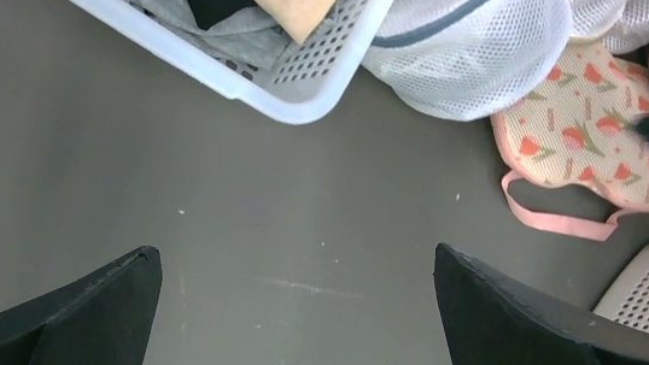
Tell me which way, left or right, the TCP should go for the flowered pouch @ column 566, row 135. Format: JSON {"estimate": "right"}
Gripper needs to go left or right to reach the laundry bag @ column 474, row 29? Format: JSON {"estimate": "right"}
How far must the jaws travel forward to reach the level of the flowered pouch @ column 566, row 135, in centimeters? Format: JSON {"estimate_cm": 26.6}
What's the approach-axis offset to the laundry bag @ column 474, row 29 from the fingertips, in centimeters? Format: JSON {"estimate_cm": 22.1}
